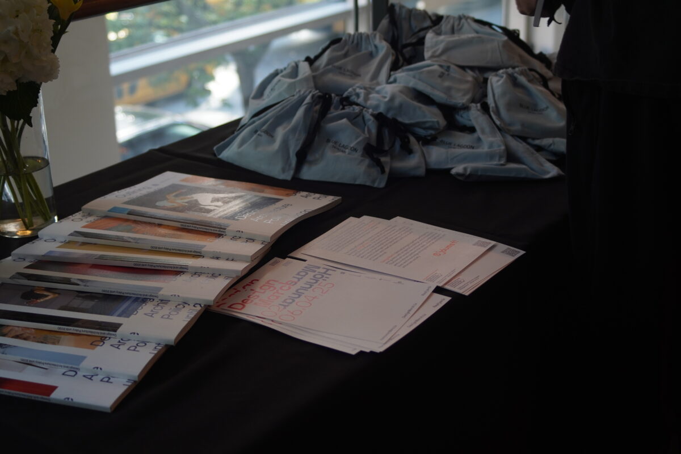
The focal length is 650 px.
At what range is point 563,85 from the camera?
1115 mm

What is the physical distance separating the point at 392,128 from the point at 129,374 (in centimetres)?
85

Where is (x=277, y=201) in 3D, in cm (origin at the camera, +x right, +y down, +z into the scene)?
(-12, -5, 121)

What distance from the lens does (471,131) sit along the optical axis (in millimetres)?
1468

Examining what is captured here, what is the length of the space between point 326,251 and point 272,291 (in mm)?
140

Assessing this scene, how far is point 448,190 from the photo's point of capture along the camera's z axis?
131 centimetres

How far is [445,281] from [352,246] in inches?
6.9

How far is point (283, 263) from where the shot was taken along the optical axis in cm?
102

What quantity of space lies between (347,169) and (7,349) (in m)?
0.74

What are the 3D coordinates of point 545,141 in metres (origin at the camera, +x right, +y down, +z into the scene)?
(0.44, -0.18, 1.42)

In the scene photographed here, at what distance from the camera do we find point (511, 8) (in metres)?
3.84

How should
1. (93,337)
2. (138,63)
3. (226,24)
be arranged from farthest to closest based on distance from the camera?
1. (226,24)
2. (138,63)
3. (93,337)

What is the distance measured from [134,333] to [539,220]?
72cm

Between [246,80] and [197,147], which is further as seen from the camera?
[246,80]

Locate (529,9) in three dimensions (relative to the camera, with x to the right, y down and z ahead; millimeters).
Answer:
(362, -416, 1255)

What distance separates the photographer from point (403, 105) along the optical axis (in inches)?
56.6

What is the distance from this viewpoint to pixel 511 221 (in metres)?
1.17

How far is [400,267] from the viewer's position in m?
1.00

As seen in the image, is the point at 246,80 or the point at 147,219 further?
the point at 246,80

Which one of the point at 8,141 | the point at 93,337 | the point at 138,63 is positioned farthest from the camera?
the point at 138,63

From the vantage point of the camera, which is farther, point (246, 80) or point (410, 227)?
point (246, 80)

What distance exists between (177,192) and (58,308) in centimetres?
40

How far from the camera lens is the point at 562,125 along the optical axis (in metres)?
1.43
